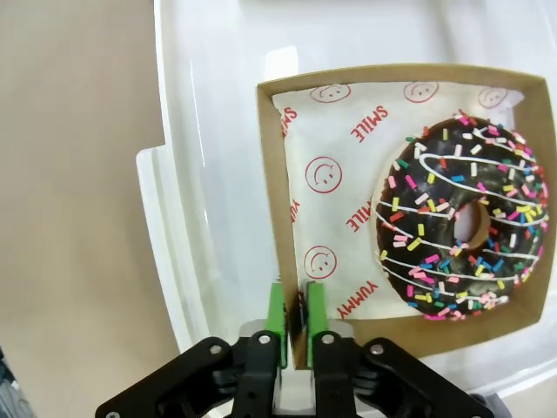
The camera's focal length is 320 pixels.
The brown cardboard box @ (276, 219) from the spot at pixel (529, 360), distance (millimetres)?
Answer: 199 millimetres
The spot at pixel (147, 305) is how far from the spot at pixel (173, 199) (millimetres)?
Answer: 81 millimetres
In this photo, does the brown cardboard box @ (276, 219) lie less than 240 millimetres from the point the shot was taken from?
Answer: Yes
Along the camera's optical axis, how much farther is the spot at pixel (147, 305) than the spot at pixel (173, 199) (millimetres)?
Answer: 38 millimetres
